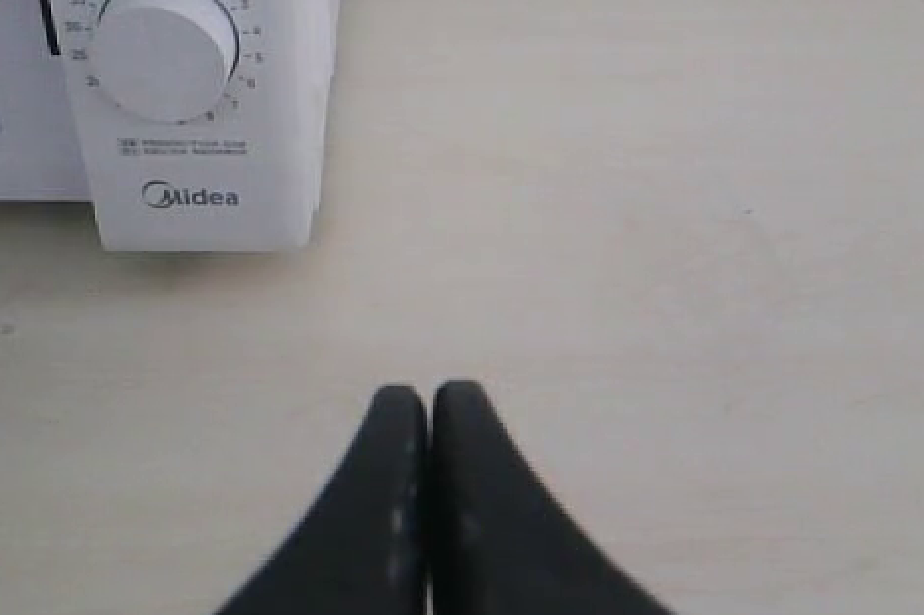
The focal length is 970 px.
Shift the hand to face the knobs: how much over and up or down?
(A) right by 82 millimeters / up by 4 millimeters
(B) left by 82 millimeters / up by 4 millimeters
(B)
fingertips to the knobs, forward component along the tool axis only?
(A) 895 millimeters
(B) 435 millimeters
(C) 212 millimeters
(C)
